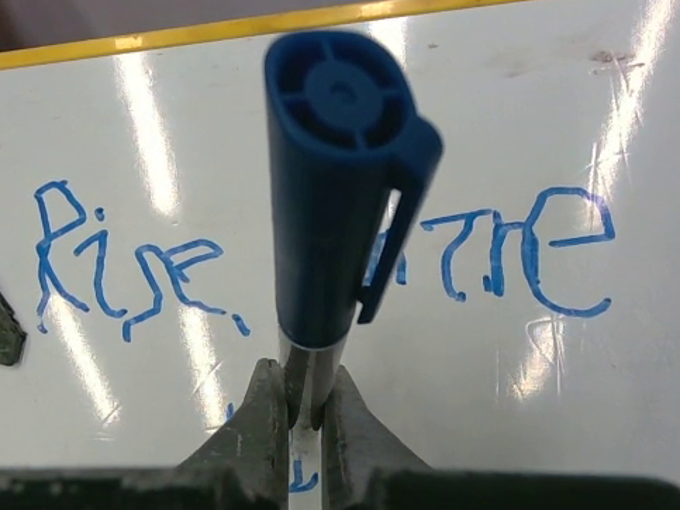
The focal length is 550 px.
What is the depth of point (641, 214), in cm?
17.1
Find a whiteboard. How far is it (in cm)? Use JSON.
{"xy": [569, 327], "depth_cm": 17.6}
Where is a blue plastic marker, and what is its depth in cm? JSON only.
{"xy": [349, 140], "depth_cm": 4.8}
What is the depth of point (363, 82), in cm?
4.7
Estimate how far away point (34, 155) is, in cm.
20.2
